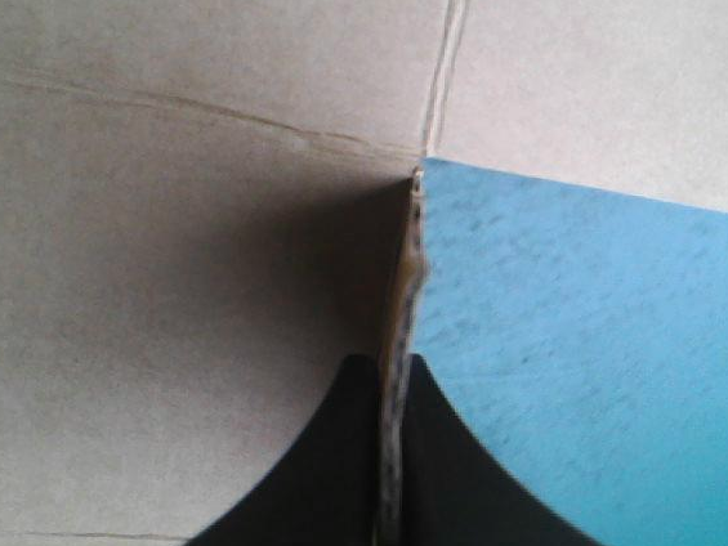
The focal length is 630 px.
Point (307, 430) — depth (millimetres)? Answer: 93 millimetres.
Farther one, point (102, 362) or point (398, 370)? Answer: Point (102, 362).
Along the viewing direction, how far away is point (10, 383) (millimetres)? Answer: 169 millimetres.
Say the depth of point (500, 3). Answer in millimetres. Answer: 167 millimetres.
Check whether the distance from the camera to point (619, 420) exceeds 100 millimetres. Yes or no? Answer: Yes.
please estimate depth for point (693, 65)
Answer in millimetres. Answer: 192 millimetres.
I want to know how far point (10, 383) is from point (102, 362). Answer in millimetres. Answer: 22 millimetres.
